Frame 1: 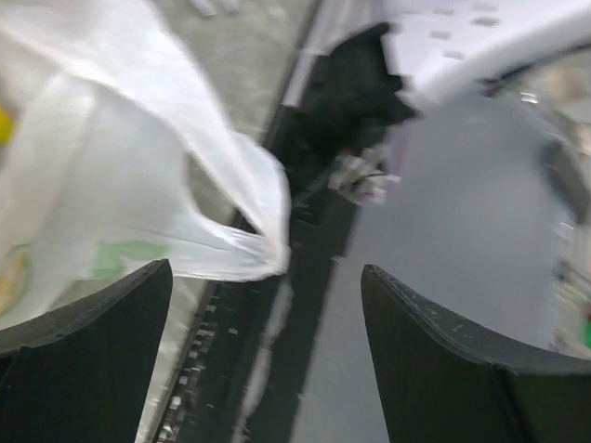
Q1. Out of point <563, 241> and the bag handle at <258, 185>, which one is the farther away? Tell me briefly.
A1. Looks like point <563, 241>.

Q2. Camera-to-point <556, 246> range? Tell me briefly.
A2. Close to 65.8cm.

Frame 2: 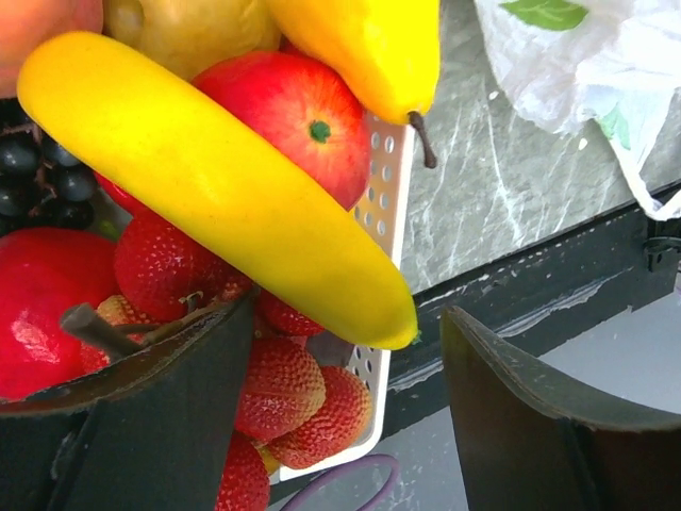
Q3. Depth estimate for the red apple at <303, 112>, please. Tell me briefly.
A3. 16.0cm or so.

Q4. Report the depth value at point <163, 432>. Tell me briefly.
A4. It's roughly 8.6cm from the lens.

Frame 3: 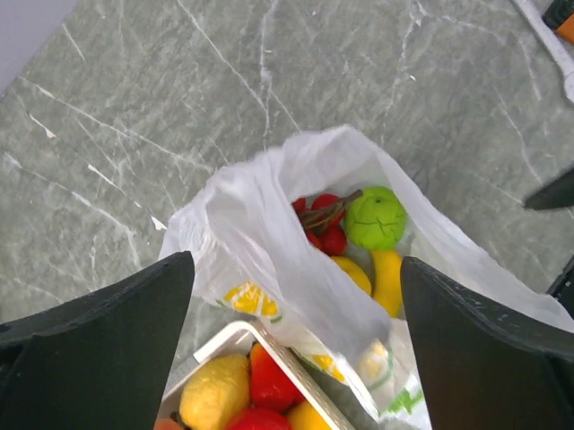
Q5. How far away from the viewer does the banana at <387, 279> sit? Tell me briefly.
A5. 42.6cm from the camera.

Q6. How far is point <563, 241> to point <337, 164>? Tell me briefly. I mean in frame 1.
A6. Estimated: 46.2cm.

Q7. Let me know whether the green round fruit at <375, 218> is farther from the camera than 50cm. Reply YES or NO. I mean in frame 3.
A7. NO

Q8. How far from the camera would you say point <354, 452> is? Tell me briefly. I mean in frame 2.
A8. The camera is 28.5cm from point <354, 452>.

